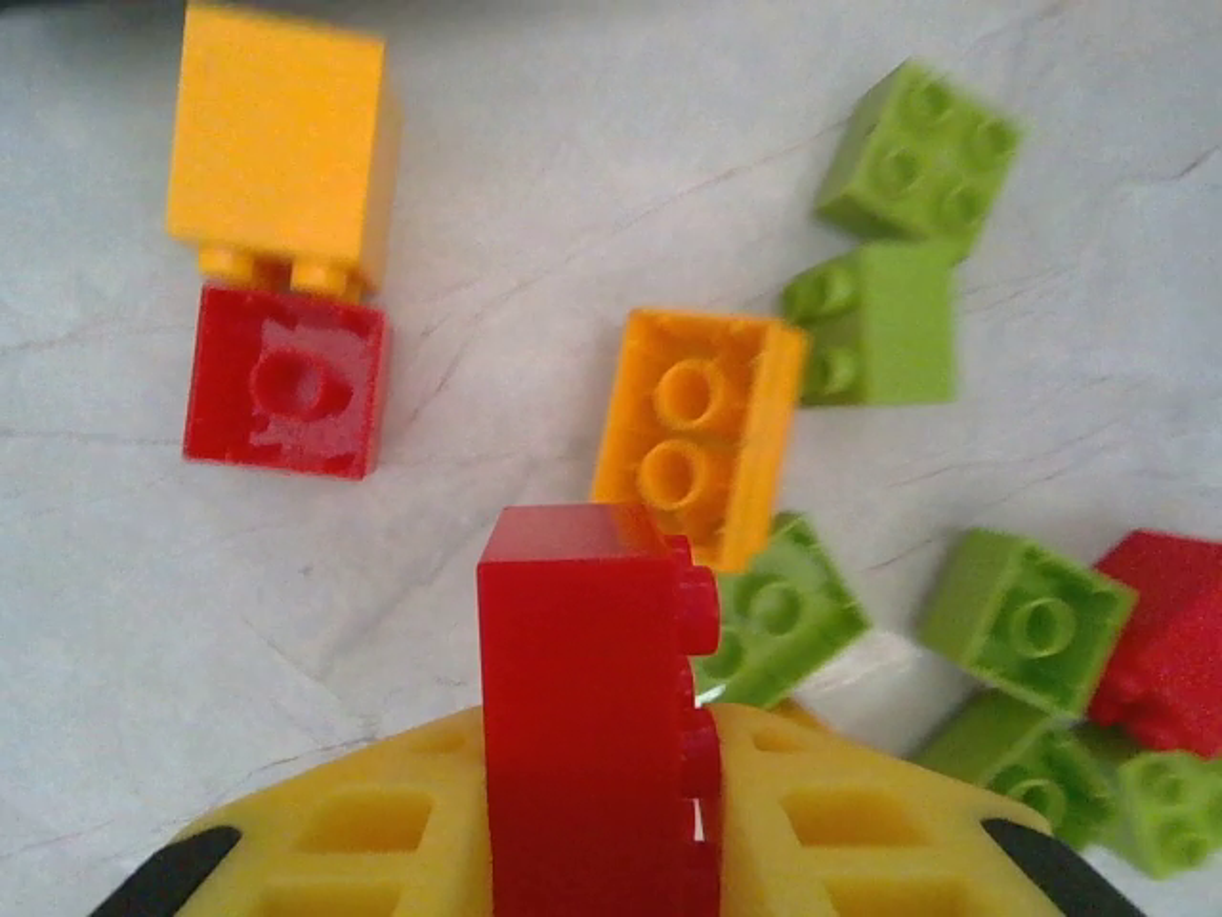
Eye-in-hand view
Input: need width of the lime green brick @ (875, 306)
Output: approximately 0.032 meters
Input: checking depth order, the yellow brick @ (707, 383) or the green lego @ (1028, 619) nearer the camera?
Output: the yellow brick
